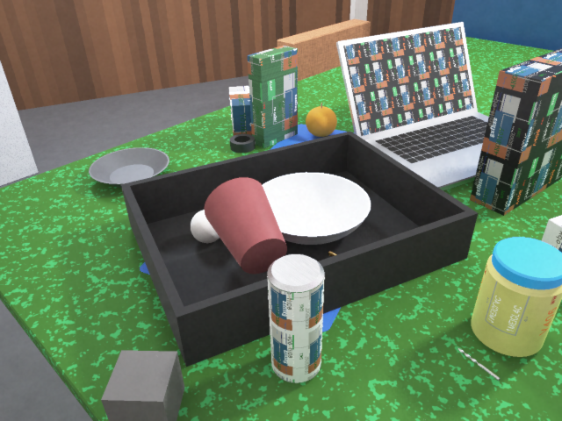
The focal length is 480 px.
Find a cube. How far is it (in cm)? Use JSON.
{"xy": [144, 387], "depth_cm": 42.8}
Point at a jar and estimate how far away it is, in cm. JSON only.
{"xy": [518, 296], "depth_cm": 46.8}
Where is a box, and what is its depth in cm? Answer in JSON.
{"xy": [522, 135], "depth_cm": 67.3}
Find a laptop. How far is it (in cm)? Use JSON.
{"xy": [416, 100], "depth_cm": 100.2}
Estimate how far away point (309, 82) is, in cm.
131.0
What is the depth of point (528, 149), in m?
0.692
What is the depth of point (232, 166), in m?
0.756
